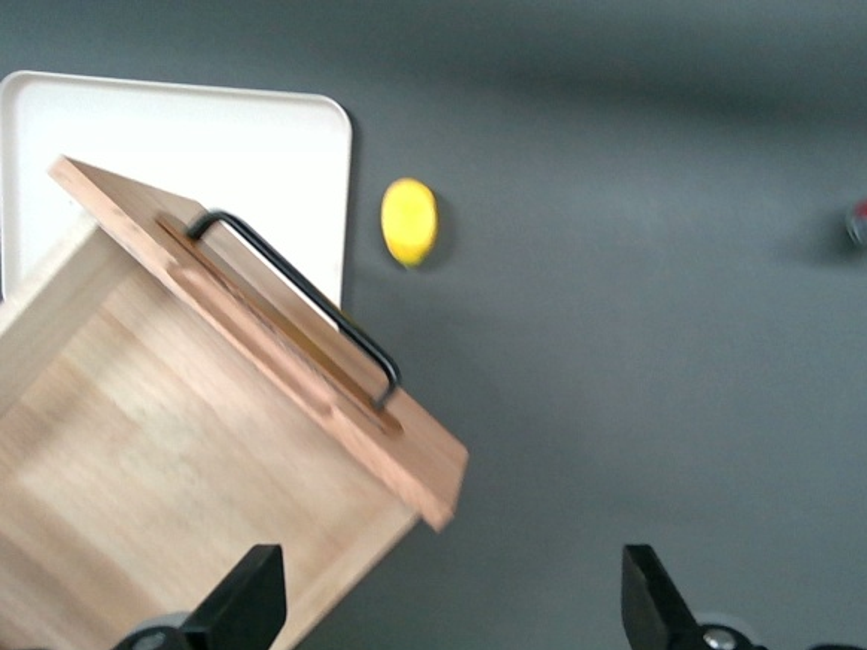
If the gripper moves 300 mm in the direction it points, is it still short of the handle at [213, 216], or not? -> nope
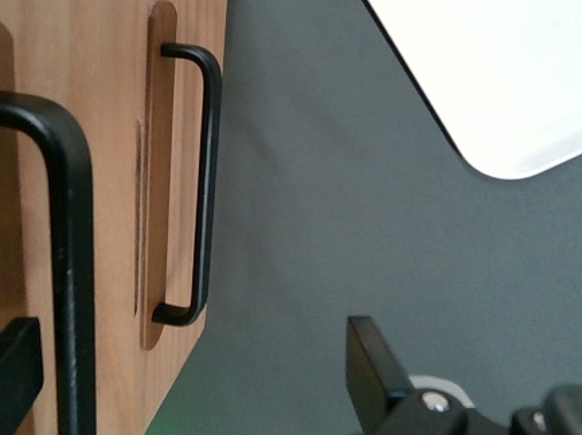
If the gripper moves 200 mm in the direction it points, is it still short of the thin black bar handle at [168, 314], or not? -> nope
